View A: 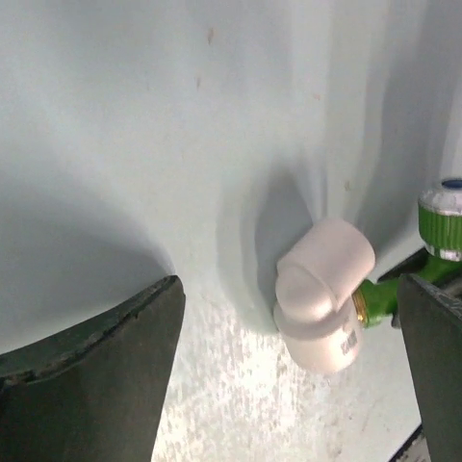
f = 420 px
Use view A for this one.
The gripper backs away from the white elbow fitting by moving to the left.
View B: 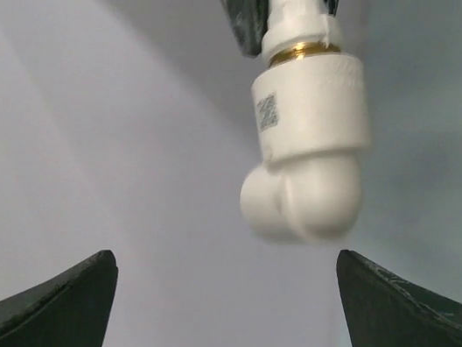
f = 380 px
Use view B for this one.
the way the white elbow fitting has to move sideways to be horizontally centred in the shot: left.
